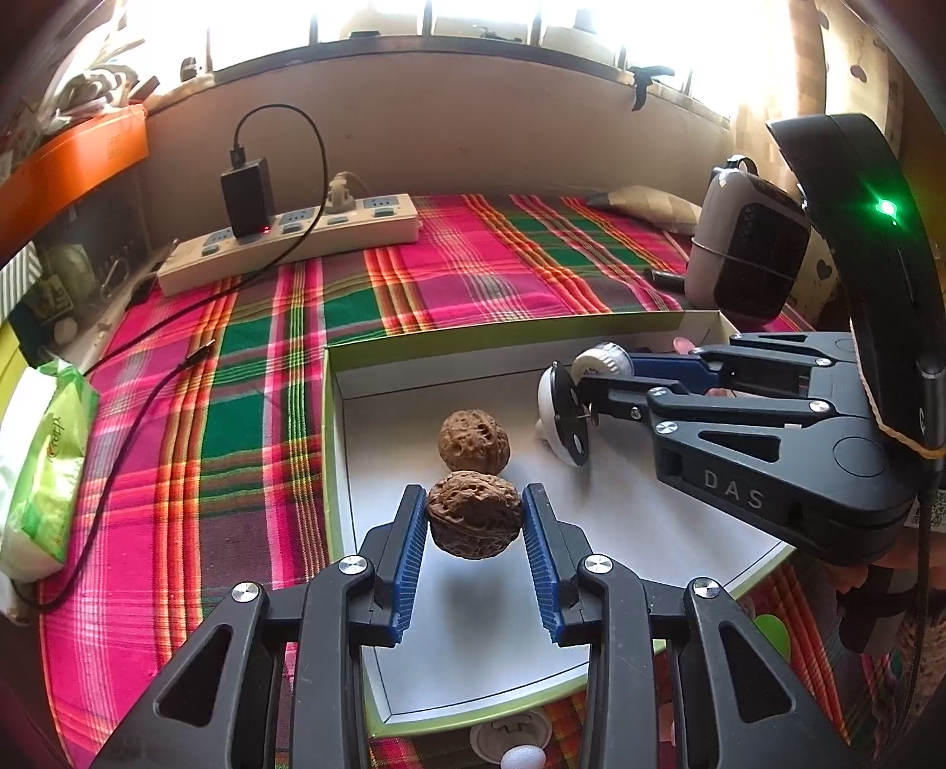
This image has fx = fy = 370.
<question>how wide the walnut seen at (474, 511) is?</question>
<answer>about 2.8 cm</answer>
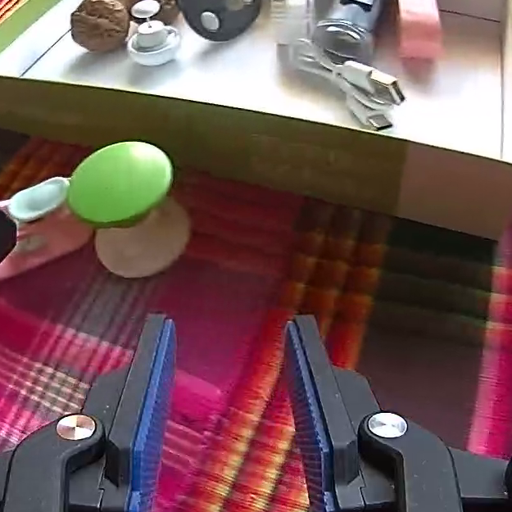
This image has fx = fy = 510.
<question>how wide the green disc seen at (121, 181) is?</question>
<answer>about 3.2 cm</answer>
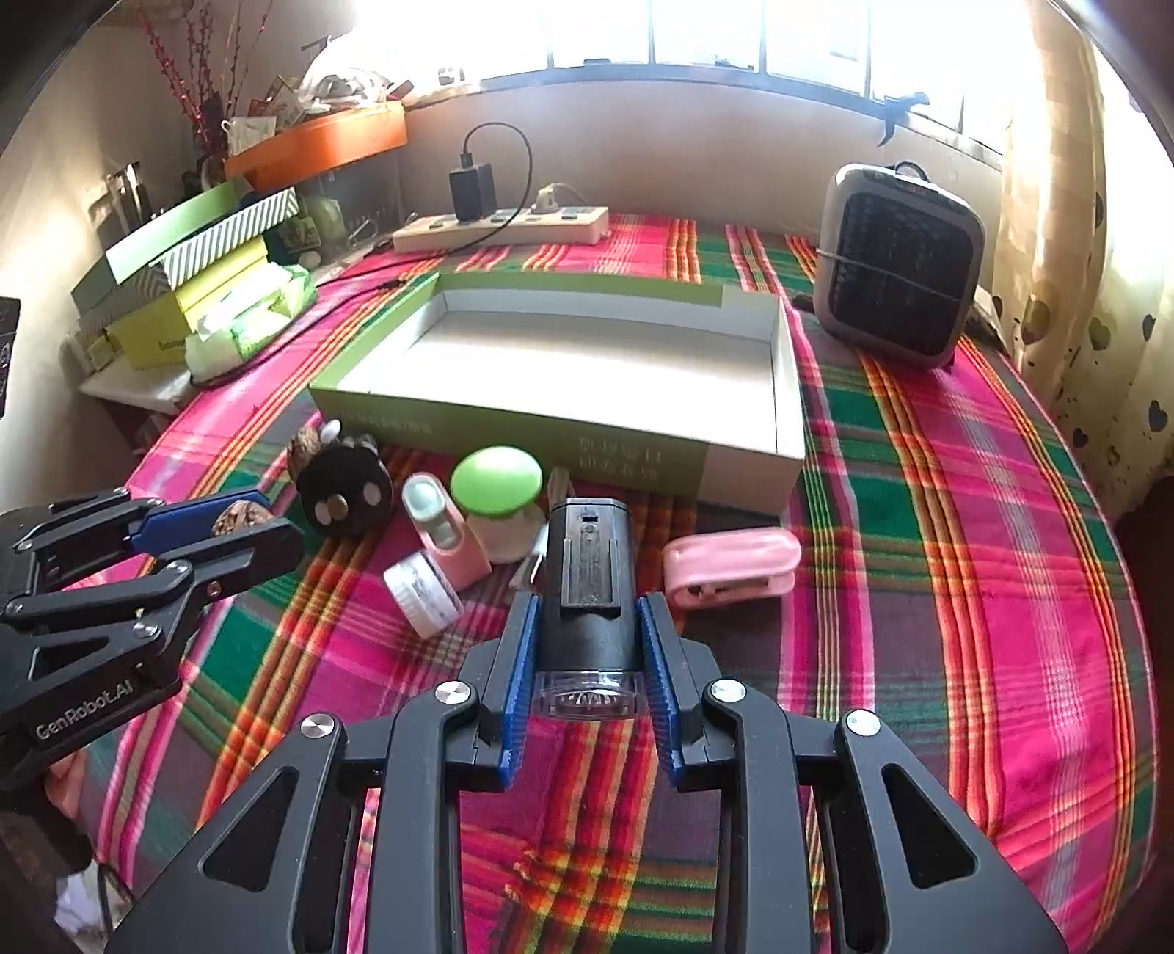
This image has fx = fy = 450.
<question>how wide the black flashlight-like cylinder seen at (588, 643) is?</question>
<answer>about 2.3 cm</answer>
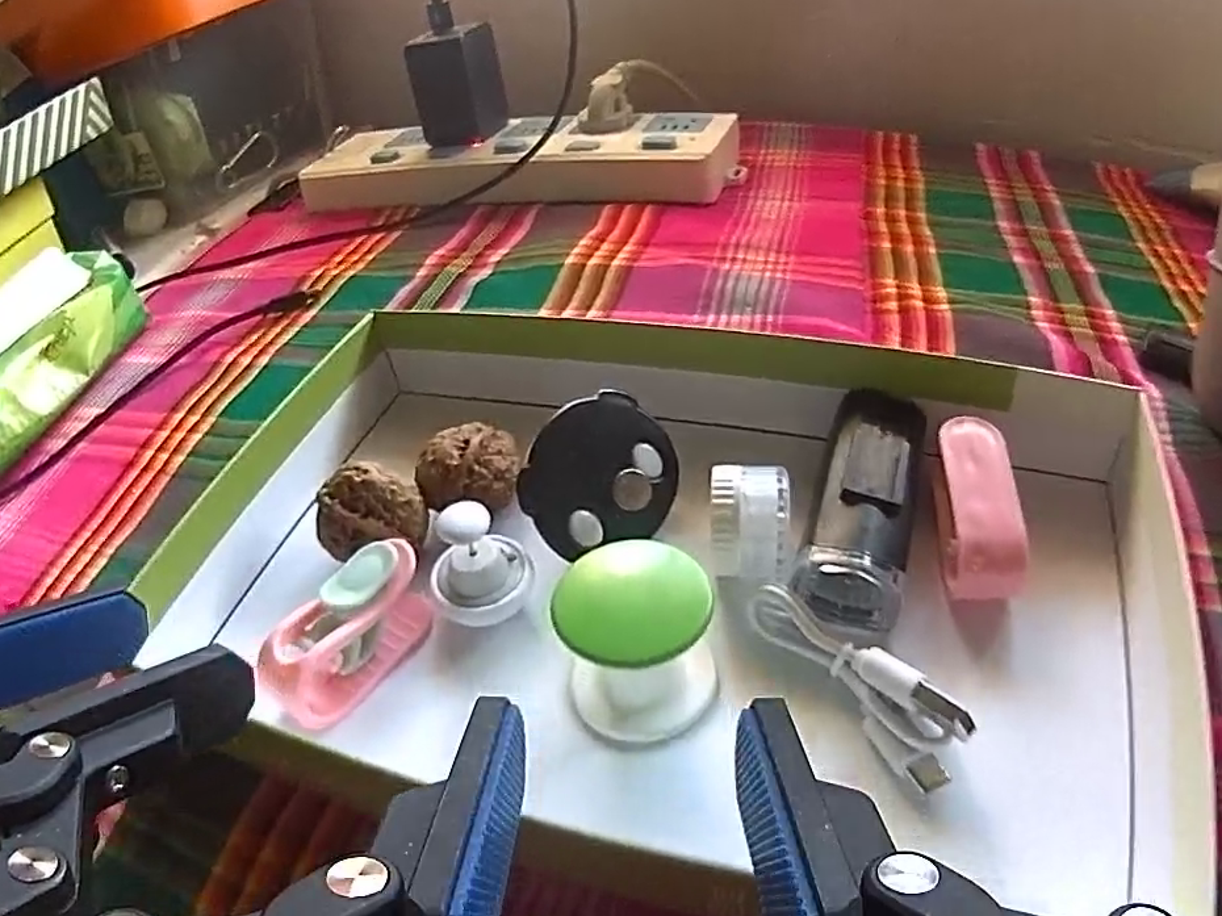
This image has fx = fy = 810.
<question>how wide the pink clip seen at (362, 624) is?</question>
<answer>about 2.6 cm</answer>
